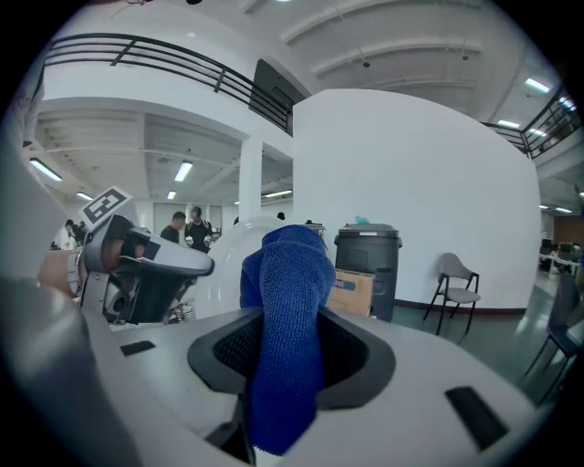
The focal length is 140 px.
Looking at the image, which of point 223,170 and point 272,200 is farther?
point 272,200

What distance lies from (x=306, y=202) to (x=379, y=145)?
55.65 inches

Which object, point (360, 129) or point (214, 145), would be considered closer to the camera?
point (360, 129)

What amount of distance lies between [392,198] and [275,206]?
463.1cm

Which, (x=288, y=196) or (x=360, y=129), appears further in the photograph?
(x=288, y=196)

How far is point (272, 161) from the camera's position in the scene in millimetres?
2959

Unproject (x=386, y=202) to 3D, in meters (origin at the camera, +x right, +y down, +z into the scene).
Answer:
(1.214, -0.448, 1.546)

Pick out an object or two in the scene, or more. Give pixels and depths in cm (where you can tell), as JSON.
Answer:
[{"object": "cardboard box", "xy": [353, 293], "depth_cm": 94.3}, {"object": "chair", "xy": [456, 277]}, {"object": "white plate", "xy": [226, 255]}, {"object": "dark bin", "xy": [369, 259], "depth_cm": 104.3}, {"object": "blue cloth", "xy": [293, 293], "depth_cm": 9.1}]

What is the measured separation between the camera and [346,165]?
5.993 feet

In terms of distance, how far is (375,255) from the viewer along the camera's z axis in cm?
101.8

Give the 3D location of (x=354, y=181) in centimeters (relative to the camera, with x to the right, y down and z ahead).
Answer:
(88.3, -79.1, 177.8)

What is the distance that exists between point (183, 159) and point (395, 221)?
3918 mm

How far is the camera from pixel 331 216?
202.1 cm

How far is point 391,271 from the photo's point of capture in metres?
0.979

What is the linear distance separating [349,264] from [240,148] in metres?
2.738

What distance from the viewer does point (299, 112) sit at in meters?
2.241

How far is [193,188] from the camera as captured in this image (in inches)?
149.87

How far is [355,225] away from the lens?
4.008ft
